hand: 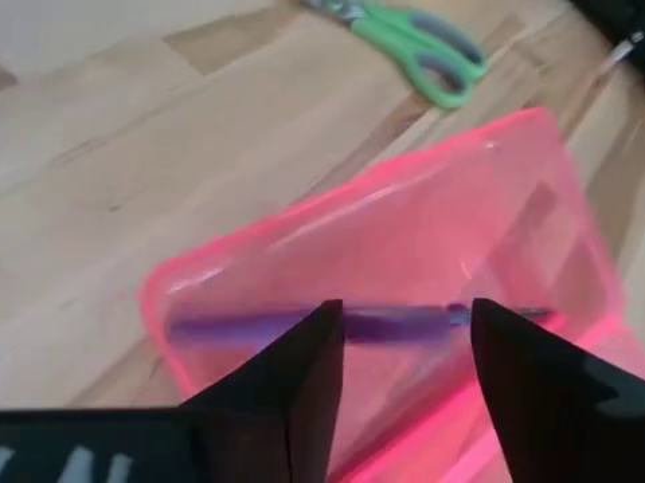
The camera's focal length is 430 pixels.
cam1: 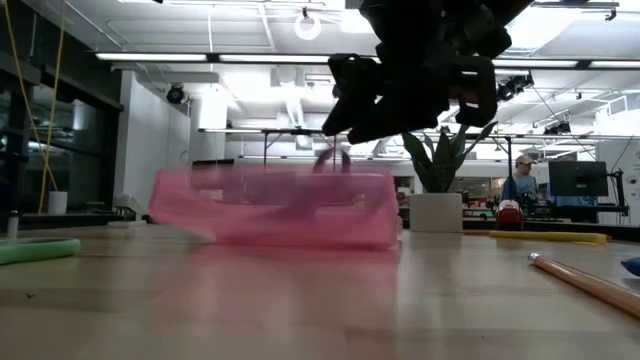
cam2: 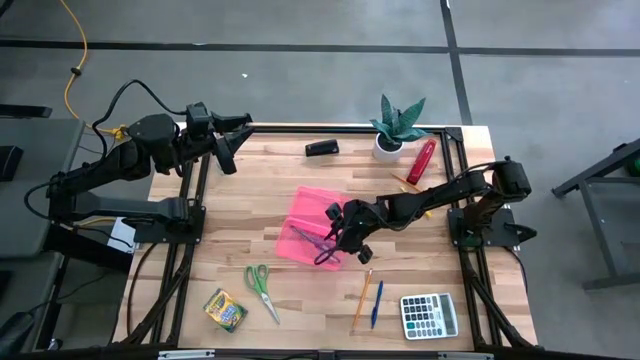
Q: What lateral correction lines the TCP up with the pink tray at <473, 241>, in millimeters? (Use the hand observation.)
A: Right 49mm
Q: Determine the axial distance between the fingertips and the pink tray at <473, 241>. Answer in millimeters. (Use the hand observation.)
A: Roughly 144mm
